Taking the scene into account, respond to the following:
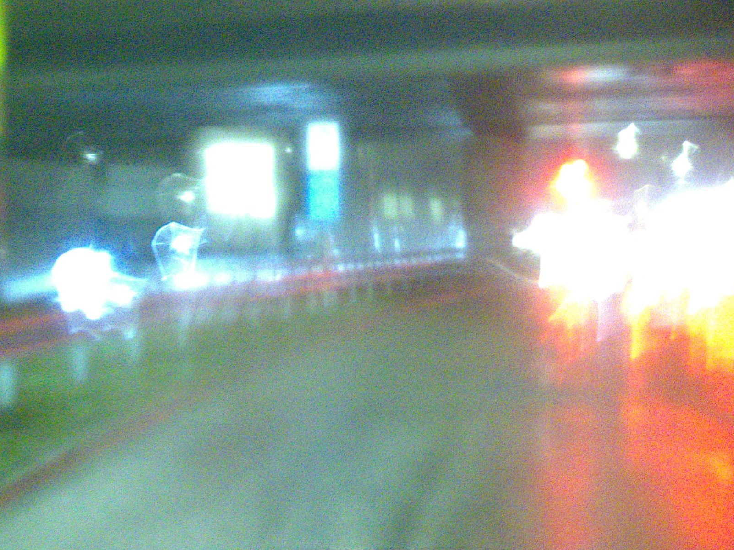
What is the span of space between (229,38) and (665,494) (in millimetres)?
27278

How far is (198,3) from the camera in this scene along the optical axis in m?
34.0

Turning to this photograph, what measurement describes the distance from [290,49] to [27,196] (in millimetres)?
20441

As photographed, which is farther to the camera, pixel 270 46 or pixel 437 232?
pixel 270 46

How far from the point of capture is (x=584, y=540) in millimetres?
8486

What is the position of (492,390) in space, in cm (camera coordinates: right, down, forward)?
(132, 120, 1649)

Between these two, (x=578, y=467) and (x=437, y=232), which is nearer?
(x=578, y=467)

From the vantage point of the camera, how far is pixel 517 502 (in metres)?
9.65

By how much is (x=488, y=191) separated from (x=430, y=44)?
19.1 metres

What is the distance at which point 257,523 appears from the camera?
8.68 metres

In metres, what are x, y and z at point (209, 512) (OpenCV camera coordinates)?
(-0.89, 1.34, 8.93)

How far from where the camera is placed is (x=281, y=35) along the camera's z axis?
117 ft

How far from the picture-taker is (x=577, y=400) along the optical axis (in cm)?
1576

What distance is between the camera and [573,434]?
13414 millimetres

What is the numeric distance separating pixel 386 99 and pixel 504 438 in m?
17.2

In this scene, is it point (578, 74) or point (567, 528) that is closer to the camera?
point (567, 528)

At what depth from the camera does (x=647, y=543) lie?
8.40 m

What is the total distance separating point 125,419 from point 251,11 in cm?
1777

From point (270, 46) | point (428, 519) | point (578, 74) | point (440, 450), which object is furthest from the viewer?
point (270, 46)

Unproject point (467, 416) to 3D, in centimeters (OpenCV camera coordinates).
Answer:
(89, 126, 1405)

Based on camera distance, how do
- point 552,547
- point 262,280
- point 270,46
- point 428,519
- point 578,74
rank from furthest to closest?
point 270,46 → point 578,74 → point 262,280 → point 428,519 → point 552,547

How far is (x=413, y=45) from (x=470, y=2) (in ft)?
9.88

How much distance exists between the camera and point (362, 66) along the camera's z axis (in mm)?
34863
